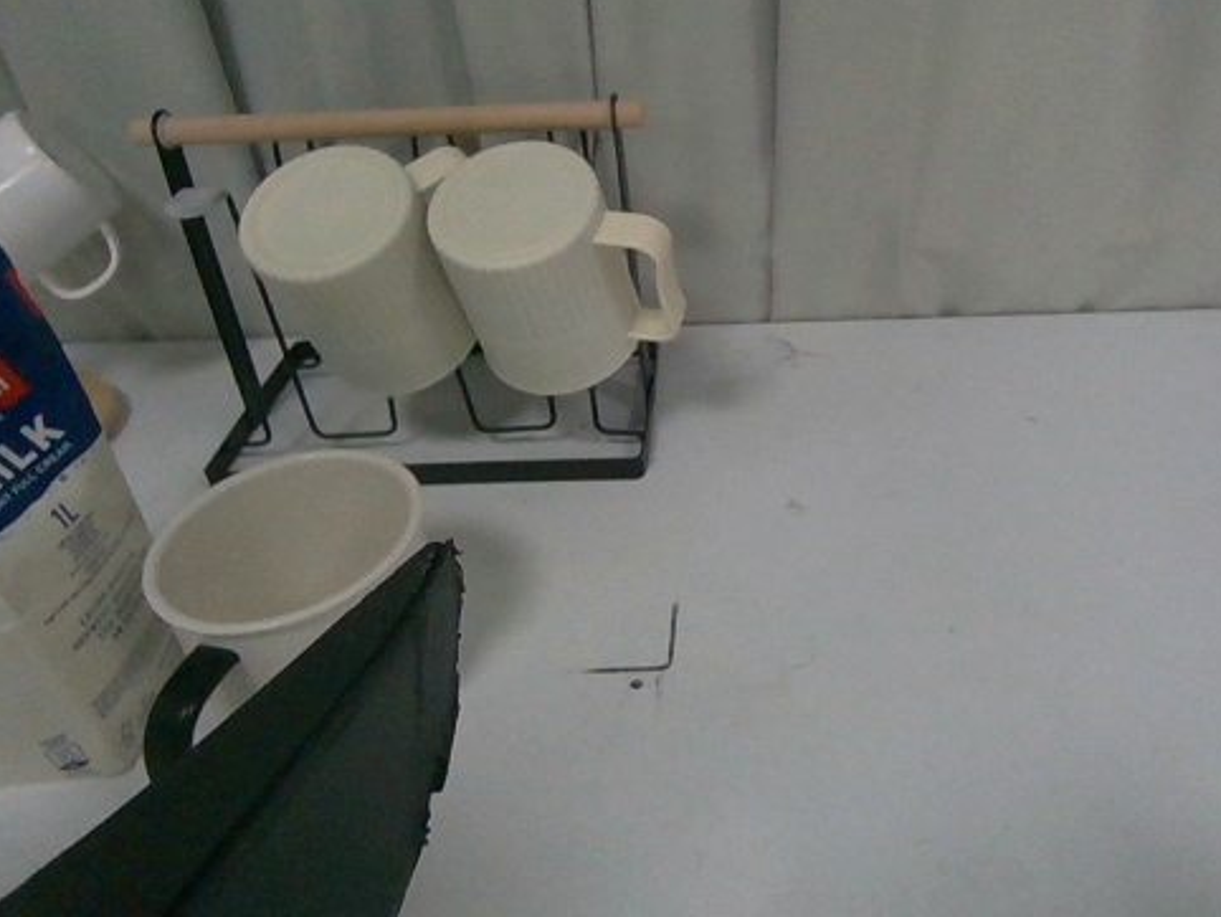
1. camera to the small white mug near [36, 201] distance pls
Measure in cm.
49.2 centimeters.
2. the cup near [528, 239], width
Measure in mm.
92 millimeters.
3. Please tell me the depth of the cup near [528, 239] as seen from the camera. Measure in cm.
42.4 centimeters.
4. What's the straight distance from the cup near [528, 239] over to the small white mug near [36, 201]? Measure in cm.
26.8 centimeters.
